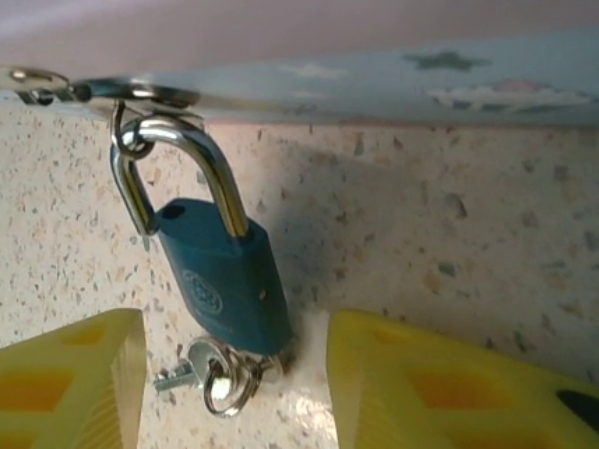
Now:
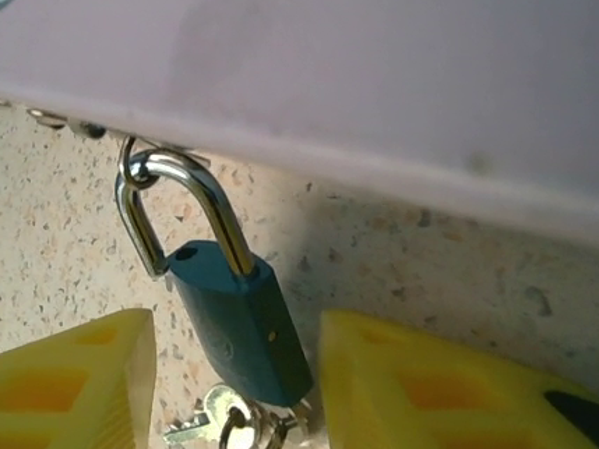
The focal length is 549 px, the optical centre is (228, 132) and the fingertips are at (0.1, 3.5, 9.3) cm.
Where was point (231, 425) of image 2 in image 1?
[212, 376]
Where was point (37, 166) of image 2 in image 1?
[22, 156]
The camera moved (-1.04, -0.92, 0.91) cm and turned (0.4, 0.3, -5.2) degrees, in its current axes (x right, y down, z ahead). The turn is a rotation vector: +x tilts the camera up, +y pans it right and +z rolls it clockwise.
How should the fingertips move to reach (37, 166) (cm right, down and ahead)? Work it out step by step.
Same point in image 1: (22, 156)
Lens distortion: small
Corrected for the turn = (22, 156) rotated by (-0.4, -0.3, 5.2) degrees = (17, 141)
Disparity in y = 141 - 166 = -25 px
Pixels from centre = 141 - 132 = 9 px
Depth = (focal length * move down - pixels from centre * move ahead) / disparity = (549 * (-0.92) - 9 * 0.91) / (-25) = (-505.08 - 8.19) / (-25) = -513.27 / (-25) = 20.5 cm
Right of the camera = (x - centre x) * depth / focal length = (37 - 228) * 20.5 / 549 = -7.1 cm
Down from the camera = (y - centre y) * depth / focal length = (166 - 132) * 20.5 / 549 = 1.3 cm
From the fingertips = (right, down, depth) - fingertips = (-7.1, 1.3, 20.5) - (0.1, 3.5, 9.3) = (-7.2, -2.2, 11.2) cm
Would the fingertips close on that exact spot? no
